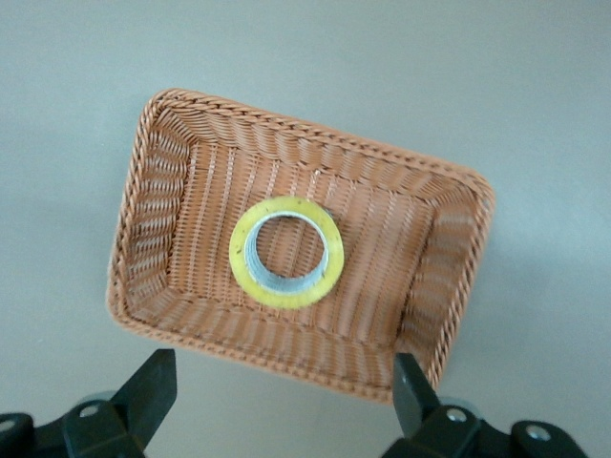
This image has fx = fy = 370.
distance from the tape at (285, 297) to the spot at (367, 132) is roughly one hundred ninety-six millimetres
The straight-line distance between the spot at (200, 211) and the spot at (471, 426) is three hundred sixty millimetres.
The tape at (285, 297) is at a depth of three hundred seventy-one millimetres.
